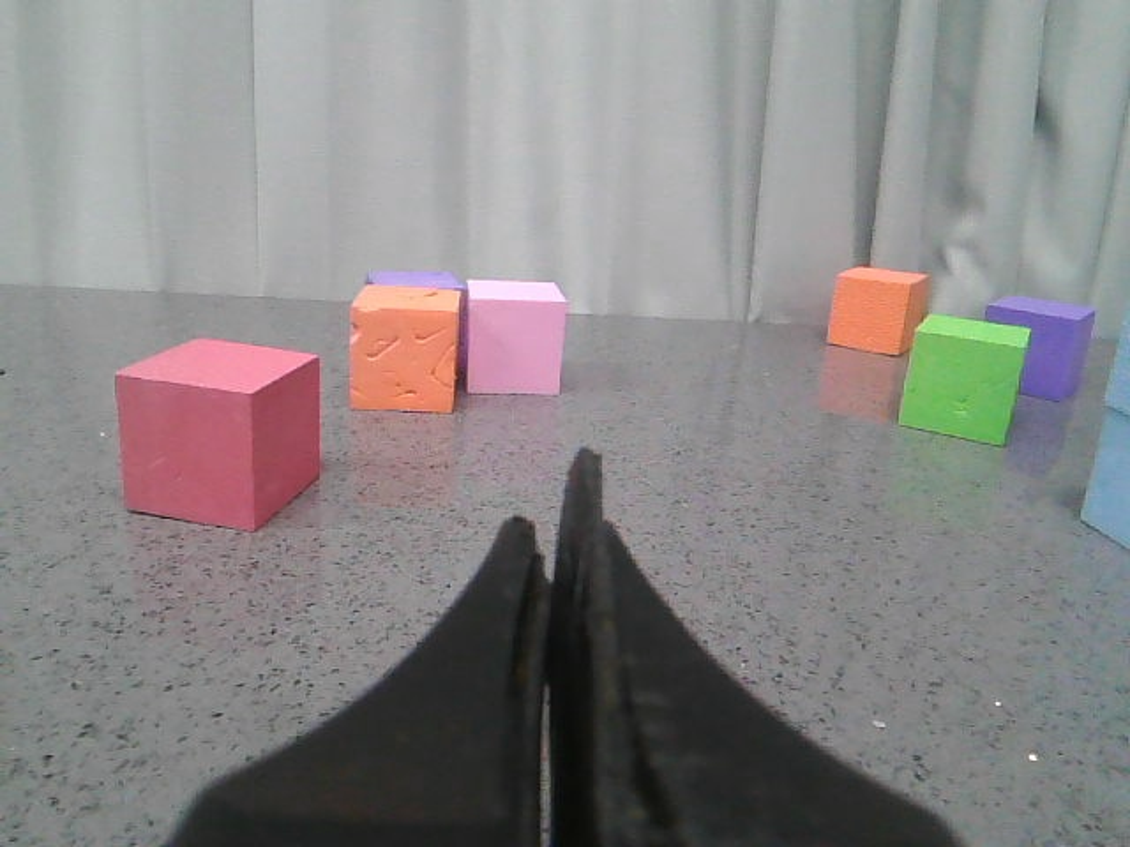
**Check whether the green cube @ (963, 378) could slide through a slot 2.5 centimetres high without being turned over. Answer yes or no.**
No

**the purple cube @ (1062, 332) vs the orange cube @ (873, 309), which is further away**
That's the orange cube.

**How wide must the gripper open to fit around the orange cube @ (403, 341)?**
About 6.0 centimetres.

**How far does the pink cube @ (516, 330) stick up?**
Its top is 6.2 centimetres up.

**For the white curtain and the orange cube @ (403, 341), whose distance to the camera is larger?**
The white curtain is deeper.

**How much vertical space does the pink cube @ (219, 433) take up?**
I'd say 6.2 centimetres.

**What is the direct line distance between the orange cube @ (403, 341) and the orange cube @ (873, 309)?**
Around 40.8 centimetres, point to point.

